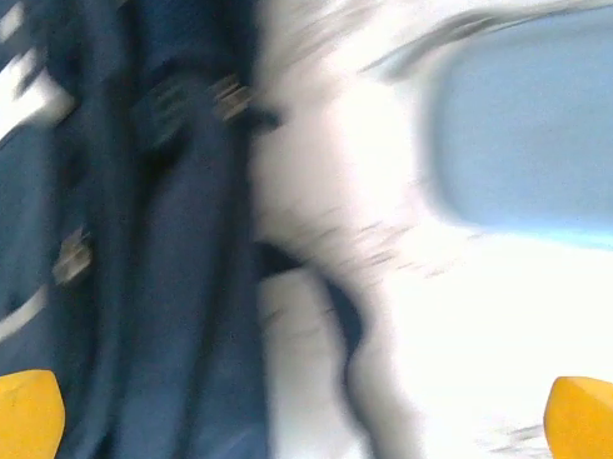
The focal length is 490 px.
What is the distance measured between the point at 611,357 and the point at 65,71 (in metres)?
0.275

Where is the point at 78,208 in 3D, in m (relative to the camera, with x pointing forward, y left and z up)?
(0.210, 0.098, 0.009)

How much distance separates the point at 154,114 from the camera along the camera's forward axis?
0.739 ft

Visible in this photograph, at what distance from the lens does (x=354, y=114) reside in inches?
9.65

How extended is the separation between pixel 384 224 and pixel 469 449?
0.342 feet

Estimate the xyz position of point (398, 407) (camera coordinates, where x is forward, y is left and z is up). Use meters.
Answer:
(0.231, -0.043, -0.082)

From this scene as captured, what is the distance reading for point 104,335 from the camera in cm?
19.5

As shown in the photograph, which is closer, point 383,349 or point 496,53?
point 496,53

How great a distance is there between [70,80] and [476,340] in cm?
22.8

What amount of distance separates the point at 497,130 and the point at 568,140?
2.3 centimetres

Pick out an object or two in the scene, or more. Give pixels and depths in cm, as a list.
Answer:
- pencil case [577, 145]: 16.1 cm
- backpack [65, 220]: 20.8 cm

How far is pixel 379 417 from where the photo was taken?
23.6 cm

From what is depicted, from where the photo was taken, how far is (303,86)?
261mm

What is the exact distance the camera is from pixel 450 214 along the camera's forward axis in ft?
0.631

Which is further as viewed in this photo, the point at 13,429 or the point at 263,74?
the point at 263,74

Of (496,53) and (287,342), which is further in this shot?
(287,342)

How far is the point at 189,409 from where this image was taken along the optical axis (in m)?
0.209

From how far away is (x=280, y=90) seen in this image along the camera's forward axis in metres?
0.269
